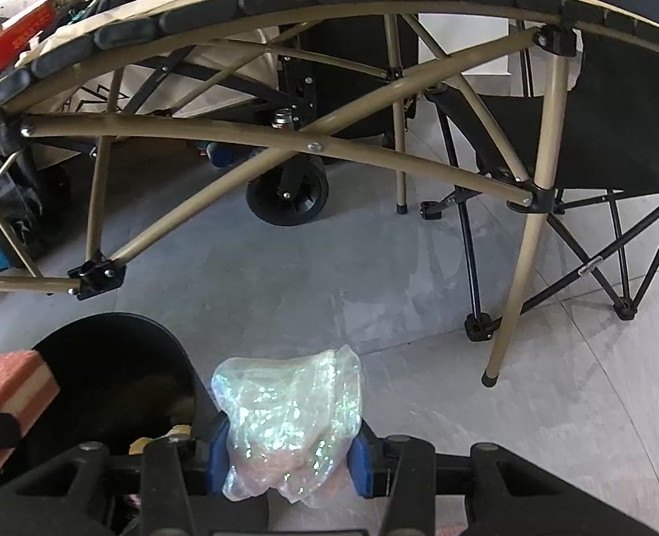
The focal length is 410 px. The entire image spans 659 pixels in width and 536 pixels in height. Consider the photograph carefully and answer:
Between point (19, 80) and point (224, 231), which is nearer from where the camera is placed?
point (19, 80)

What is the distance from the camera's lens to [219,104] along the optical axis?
0.711m

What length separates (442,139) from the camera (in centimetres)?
110.9

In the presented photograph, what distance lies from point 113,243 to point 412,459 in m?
0.985

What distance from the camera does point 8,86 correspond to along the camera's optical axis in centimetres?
12.4

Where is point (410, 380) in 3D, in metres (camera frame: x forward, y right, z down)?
(0.558, 0.118, 0.158)

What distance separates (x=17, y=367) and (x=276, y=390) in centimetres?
17.1

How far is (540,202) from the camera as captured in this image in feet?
1.083

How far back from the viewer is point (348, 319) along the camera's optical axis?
0.650 meters

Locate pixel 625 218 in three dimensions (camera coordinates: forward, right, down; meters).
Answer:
(0.795, 0.727, -0.148)

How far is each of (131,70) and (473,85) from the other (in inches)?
46.51

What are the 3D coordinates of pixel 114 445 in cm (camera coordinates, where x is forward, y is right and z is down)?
(39.4, -25.3, 20.4)

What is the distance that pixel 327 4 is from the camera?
13.9cm

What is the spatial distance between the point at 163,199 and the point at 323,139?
2.870 feet

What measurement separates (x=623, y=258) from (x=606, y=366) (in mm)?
210

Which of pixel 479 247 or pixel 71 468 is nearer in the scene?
pixel 71 468

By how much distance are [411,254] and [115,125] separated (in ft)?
1.995

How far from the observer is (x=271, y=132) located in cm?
25.4

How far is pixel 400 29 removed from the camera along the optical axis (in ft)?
2.594

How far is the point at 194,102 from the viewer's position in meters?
0.693

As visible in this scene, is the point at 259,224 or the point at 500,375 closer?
the point at 500,375

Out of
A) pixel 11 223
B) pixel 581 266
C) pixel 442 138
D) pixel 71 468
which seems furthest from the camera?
pixel 442 138

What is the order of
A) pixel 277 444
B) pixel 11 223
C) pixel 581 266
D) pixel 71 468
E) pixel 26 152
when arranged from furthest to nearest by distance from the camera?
1. pixel 11 223
2. pixel 26 152
3. pixel 581 266
4. pixel 277 444
5. pixel 71 468
